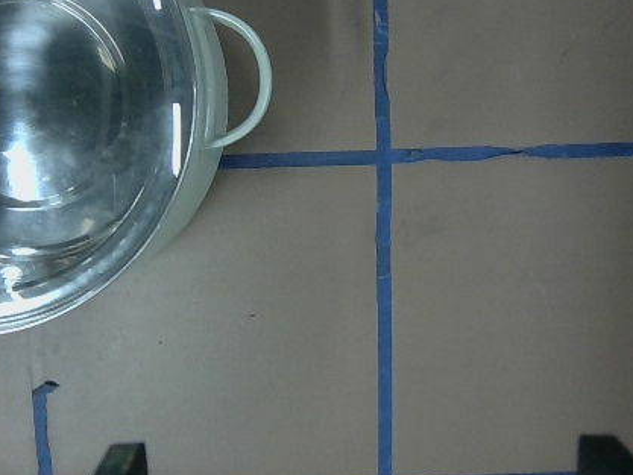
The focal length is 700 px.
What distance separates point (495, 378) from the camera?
50.5 cm.
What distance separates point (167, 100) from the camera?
35.3 cm.
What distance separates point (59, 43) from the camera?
40.7 cm.
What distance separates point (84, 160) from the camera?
40.8 cm.
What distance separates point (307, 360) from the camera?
49.9 cm.
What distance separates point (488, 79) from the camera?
46.7 cm.
